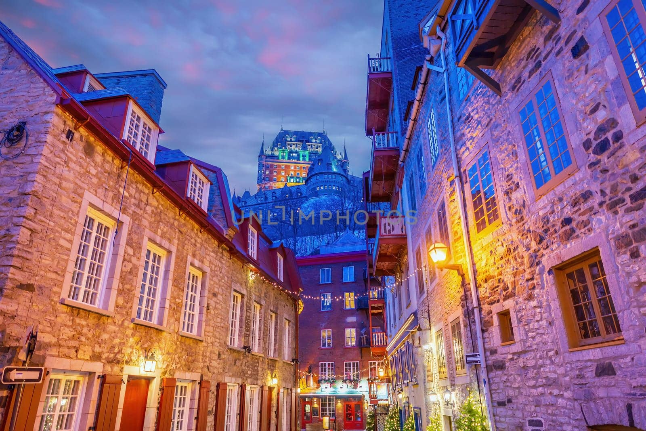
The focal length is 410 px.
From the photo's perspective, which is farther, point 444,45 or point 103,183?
point 444,45

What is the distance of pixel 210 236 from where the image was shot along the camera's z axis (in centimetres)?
1153

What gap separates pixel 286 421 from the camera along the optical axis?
1677 centimetres

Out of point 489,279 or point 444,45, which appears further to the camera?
point 444,45

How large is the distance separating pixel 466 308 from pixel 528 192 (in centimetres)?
296

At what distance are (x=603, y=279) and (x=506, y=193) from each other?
2393 mm

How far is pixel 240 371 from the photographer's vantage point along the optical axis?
40.9 feet

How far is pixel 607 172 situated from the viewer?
4715 millimetres

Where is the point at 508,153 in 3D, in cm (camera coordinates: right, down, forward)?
(319, -106, 699)

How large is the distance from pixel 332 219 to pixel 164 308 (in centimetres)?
5813

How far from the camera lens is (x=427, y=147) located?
38.9ft

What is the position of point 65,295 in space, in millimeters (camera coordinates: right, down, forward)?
(-3932, 1219, 6215)

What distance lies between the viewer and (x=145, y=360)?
8008mm

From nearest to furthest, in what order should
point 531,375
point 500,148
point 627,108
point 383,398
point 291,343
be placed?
1. point 627,108
2. point 531,375
3. point 500,148
4. point 291,343
5. point 383,398

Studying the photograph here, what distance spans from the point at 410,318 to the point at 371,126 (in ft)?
32.7

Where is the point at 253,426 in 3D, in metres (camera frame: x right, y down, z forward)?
(-2.27, 6.90, 13.34)

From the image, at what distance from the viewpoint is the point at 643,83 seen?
4332 millimetres

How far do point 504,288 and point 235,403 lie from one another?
891 cm

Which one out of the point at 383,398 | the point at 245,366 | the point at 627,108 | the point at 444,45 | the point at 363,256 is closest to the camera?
the point at 627,108

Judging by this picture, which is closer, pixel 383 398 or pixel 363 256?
pixel 383 398

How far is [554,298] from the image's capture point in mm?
5609

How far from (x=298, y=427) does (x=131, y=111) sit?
15812 millimetres

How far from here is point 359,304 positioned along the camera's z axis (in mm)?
32438
